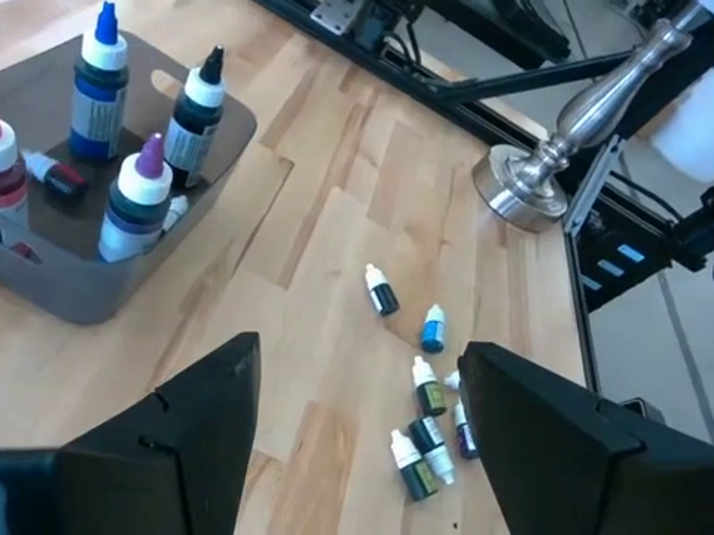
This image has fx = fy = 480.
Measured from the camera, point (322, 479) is 0.311 m away.
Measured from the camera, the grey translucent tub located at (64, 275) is 0.247 m away.
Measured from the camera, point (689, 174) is 3.650 m away.
